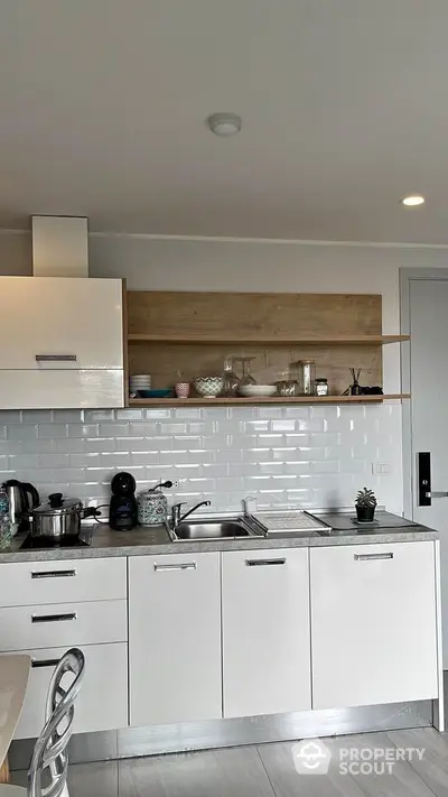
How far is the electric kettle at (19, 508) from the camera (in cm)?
308.6
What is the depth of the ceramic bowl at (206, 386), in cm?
316.8
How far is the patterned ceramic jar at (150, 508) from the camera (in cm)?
313.9
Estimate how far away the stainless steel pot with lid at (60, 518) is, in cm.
280.9
